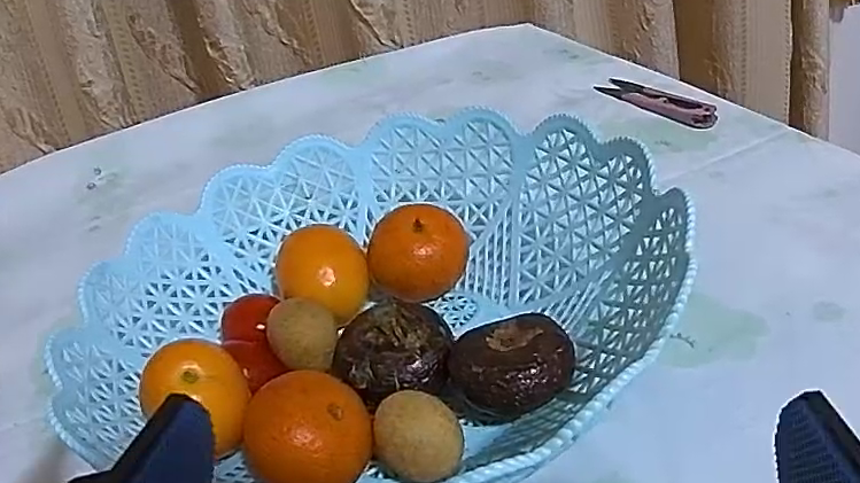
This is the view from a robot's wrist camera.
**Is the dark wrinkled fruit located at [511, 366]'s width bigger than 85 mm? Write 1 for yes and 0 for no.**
0

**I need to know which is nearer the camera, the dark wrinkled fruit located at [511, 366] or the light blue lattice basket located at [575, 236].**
the dark wrinkled fruit

